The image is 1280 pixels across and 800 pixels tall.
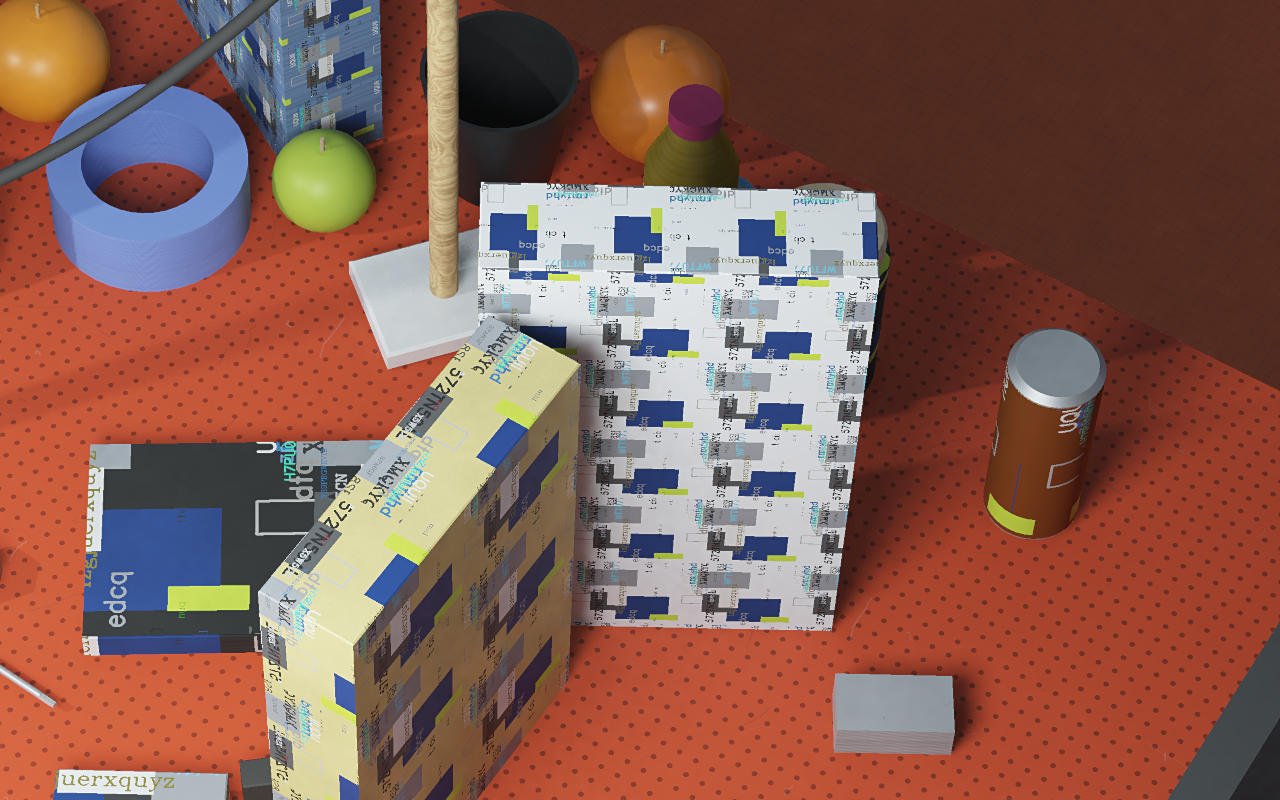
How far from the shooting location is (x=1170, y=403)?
2.34 metres

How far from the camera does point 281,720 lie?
198.7 centimetres

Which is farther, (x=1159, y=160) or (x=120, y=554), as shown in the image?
(x=1159, y=160)

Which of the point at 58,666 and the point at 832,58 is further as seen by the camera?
the point at 832,58

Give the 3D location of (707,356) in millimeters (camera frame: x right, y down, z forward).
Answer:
(34, -22, 2040)

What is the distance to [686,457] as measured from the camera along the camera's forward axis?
2.11 m

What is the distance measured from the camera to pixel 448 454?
1951mm

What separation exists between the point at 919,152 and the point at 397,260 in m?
1.26

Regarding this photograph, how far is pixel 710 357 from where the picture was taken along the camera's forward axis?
204.1 centimetres

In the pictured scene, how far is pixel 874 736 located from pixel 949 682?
0.05m

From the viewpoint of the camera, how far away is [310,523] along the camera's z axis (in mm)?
2255

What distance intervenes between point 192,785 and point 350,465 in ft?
0.73

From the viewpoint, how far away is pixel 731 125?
245.3 cm

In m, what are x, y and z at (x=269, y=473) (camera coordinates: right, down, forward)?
(-0.205, 0.041, 2.273)

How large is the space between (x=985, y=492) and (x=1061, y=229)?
1.25m

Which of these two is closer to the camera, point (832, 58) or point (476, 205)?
point (476, 205)

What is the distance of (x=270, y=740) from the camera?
6.594 ft
